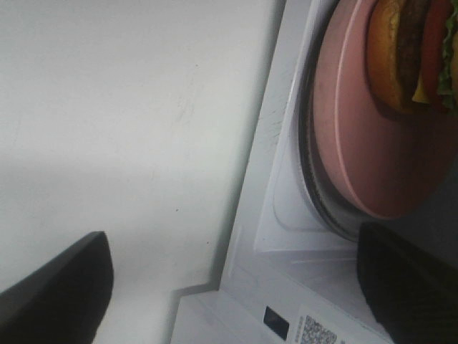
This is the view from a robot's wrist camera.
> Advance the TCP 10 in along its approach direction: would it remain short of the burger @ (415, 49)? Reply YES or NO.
NO.
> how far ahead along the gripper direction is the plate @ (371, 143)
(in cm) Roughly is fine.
18 cm ahead.
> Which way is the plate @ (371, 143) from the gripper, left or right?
Right for the plate @ (371, 143).
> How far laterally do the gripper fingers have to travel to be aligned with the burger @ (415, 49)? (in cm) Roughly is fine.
About 13 cm right, I think.
